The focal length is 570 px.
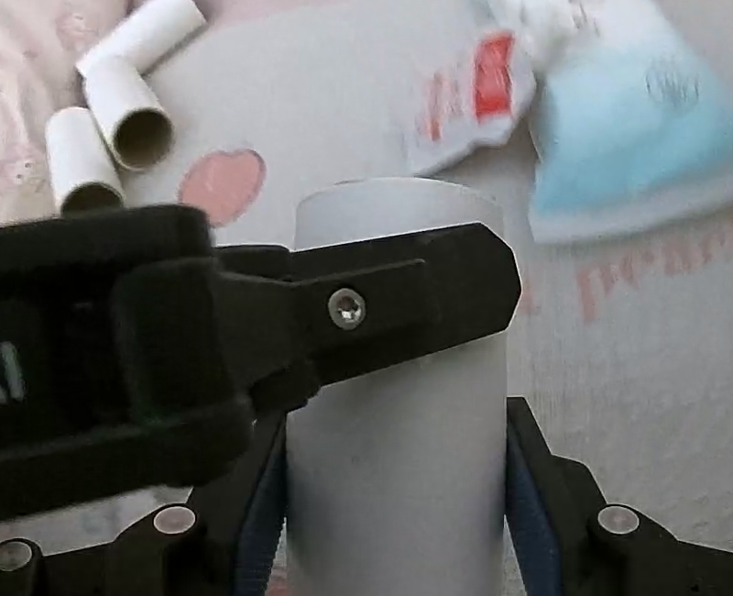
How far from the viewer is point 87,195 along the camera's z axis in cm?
32.3

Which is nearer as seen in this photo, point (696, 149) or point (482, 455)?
point (482, 455)

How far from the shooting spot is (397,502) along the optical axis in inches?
3.62

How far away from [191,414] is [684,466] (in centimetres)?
16.9

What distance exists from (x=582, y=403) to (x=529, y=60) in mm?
140

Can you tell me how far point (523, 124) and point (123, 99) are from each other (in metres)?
0.24

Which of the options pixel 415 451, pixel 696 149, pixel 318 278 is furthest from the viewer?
pixel 696 149

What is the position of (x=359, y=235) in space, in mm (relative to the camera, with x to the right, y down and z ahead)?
(-1, -11, 103)

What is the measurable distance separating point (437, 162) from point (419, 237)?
6.76 inches

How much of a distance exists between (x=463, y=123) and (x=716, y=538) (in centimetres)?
18.9

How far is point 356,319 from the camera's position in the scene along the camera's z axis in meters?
0.07

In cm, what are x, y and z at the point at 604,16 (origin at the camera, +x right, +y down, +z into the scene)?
(10.3, -12.1, 20.9)

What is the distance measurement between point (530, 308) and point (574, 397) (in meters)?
0.04

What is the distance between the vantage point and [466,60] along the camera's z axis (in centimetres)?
23.4

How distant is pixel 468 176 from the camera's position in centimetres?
24.4

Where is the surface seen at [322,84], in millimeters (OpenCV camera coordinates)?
(-27, -124, 314)

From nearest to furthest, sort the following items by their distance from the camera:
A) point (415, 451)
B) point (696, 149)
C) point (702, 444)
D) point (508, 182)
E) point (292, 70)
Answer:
point (415, 451), point (702, 444), point (696, 149), point (508, 182), point (292, 70)

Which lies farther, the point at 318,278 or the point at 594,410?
the point at 594,410

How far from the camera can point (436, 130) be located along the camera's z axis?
243 mm

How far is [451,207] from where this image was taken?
104mm

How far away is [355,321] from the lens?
73 mm

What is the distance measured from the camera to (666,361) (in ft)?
0.58

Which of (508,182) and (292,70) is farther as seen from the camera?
(292,70)
